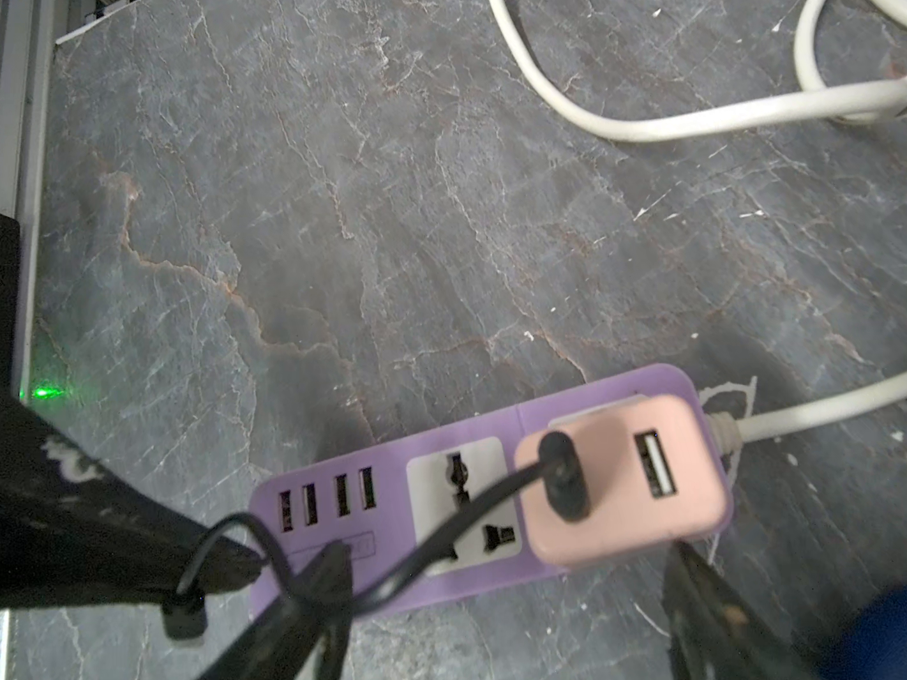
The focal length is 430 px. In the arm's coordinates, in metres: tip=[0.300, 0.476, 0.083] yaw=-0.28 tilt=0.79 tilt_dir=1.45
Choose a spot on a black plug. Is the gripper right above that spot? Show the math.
Black plug: at (567, 493)
Spot straight below the gripper: (544, 521)
Offset right in the picture ≈ 0.012 m
Offset up in the picture ≈ 0.014 m
Picture right, in the arm's axes = (cos(yaw), sin(yaw)) = (cos(-0.28), sin(-0.28)) = (0.961, -0.276)
Picture up, in the arm's axes = (-sin(yaw), cos(yaw)) = (0.276, 0.961)
Move = offset right × picture right + offset up × picture up = 0.012 × (0.961, -0.276) + 0.014 × (0.276, 0.961) = (0.015, 0.010) m
Target = tip + move = (0.300, 0.476) + (0.015, 0.010) = (0.315, 0.486) m
Distance to move = √(0.015² + 0.010²) = 0.018 m
Lined up (within 0.02 m)? 0.018 < 0.02, so yes
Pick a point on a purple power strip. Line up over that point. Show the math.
Purple power strip: at (380, 533)
Spot straight below the gripper: (544, 521)
Offset right in the picture ≈ -0.047 m
Offset up in the picture ≈ 0.000 m
Picture right, in the arm's axes = (cos(yaw), sin(yaw)) = (cos(-0.28), sin(-0.28)) = (0.961, -0.276)
Picture up, in the arm's axes = (-sin(yaw), cos(yaw)) = (0.276, 0.961)
Move = offset right × picture right + offset up × picture up = -0.047 × (0.961, -0.276) + 0.000 × (0.276, 0.961) = (-0.045, 0.013) m
Target = tip + move = (0.300, 0.476) + (-0.045, 0.013) = (0.255, 0.489) m
Distance to move = √((-0.045)² + 0.013²) = 0.047 m
Lined up before moving (within 0.02 m)? 0.047 ≥ 0.02, so no
